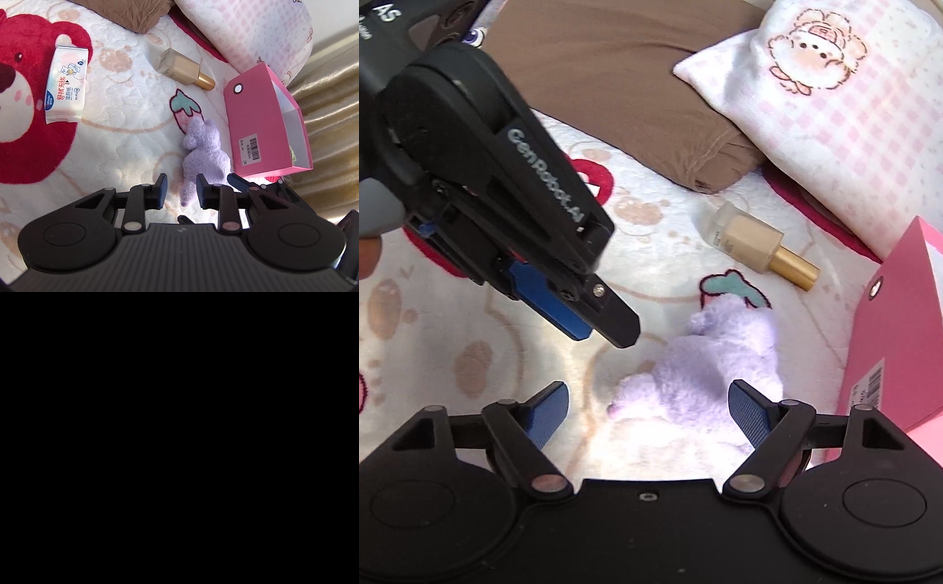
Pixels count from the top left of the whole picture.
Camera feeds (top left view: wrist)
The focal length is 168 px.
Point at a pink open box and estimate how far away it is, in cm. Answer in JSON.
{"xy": [253, 125], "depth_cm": 27.2}
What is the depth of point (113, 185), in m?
0.156
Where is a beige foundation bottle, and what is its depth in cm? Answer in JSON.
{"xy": [179, 67], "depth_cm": 24.0}
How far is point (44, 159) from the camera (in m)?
0.116
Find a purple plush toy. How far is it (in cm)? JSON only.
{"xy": [206, 157], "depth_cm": 20.3}
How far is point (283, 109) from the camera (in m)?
0.444
